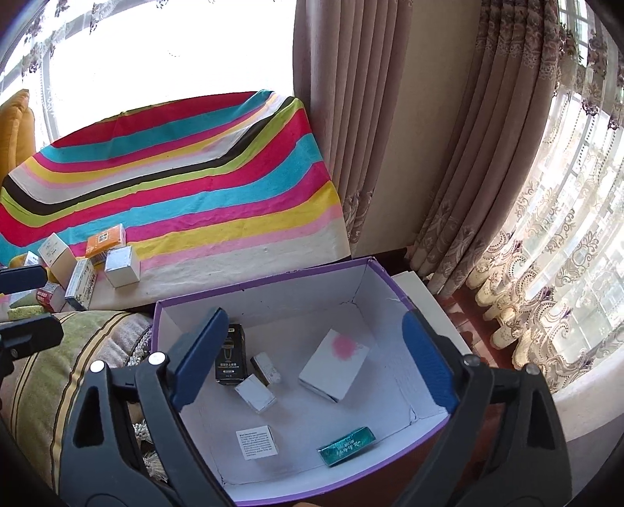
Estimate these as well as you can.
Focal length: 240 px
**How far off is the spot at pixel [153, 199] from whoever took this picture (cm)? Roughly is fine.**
The camera is 39 cm from the spot at pixel [153, 199].

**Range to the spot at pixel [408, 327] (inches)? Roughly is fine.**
Roughly 4 in.

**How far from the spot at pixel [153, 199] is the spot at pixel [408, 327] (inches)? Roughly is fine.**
I'd say 19 in.

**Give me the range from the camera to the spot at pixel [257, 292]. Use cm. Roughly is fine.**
It's 30 cm away.

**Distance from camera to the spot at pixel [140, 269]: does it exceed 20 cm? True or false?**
true

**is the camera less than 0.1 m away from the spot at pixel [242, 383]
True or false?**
false

